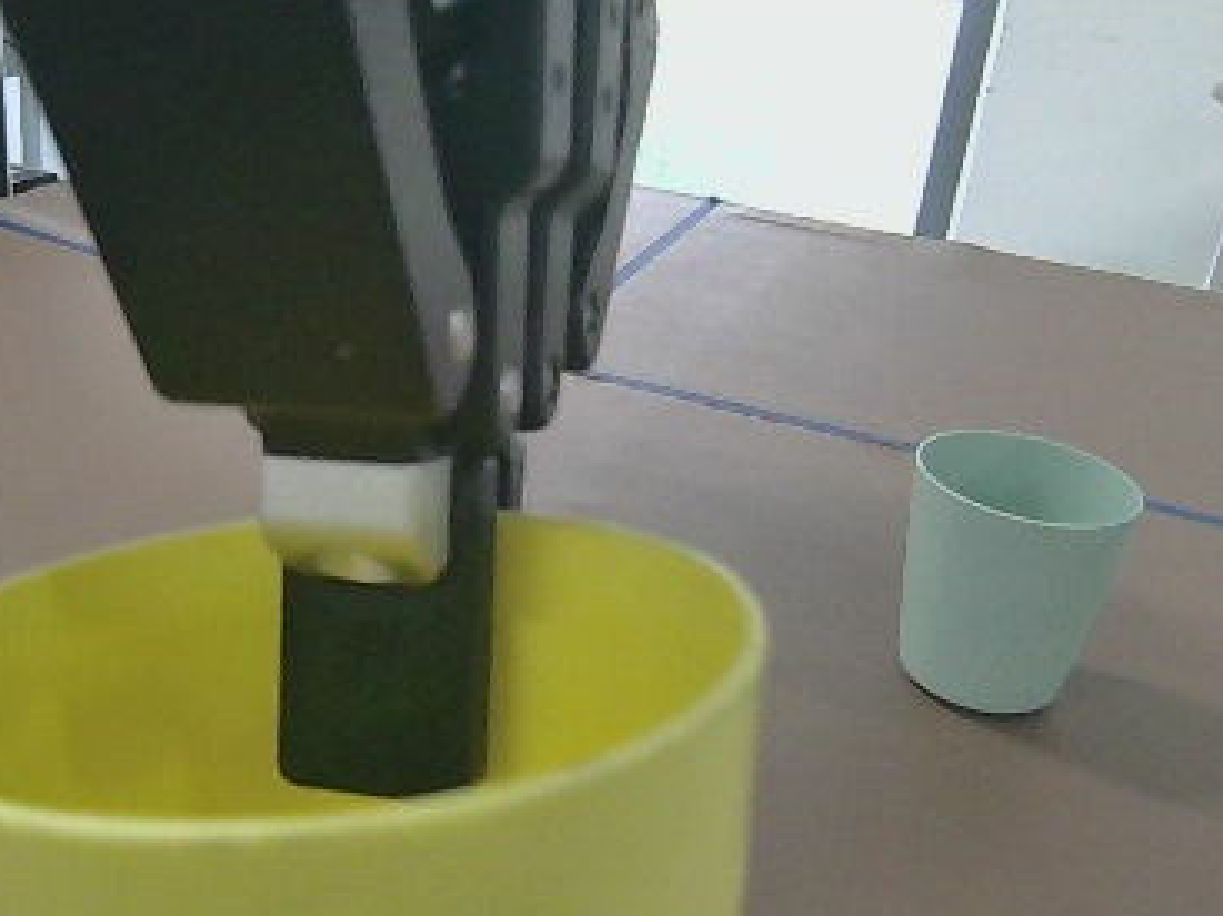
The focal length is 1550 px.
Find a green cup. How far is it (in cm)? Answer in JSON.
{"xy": [978, 511], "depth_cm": 51.8}
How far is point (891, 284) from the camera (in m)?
1.009
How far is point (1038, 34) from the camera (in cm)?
204.3
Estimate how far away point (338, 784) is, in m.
0.172
